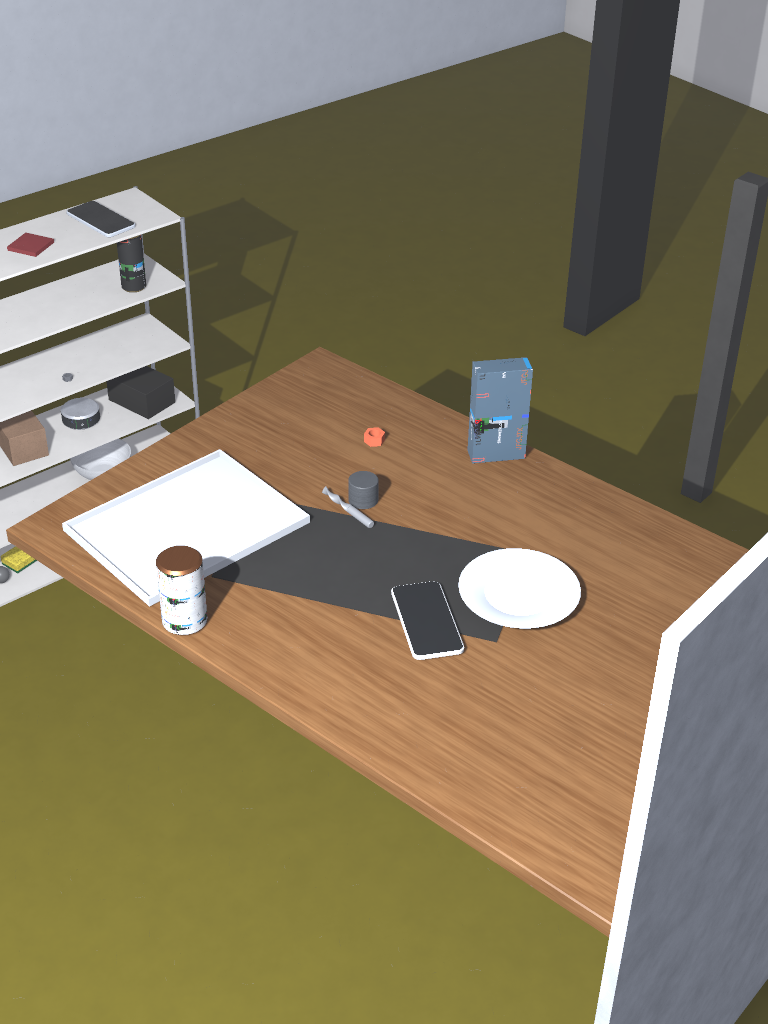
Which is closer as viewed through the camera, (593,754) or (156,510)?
(593,754)

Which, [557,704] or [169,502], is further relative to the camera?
[169,502]

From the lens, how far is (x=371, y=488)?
2364 millimetres

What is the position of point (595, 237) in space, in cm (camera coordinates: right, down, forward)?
(58.2, -75.5, 405.2)

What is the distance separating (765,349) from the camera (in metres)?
4.207

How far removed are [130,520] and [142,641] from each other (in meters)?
0.917

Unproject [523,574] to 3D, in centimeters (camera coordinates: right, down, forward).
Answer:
(21.3, 9.6, 225.4)

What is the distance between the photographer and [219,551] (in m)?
2.289

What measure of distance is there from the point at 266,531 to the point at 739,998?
1100 mm

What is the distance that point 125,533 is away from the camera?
2.321 metres

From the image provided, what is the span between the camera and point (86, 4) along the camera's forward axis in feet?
15.493

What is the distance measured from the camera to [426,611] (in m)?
2.178

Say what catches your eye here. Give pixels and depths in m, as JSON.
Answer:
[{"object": "nut", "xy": [374, 437], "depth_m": 2.517}, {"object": "cylinder", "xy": [363, 490], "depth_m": 2.362}]

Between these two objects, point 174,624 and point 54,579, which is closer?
point 174,624

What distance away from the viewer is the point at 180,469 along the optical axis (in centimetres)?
243.8

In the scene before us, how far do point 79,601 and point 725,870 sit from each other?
1779mm

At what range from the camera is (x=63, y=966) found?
8.411ft

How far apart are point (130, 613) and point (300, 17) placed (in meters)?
3.647
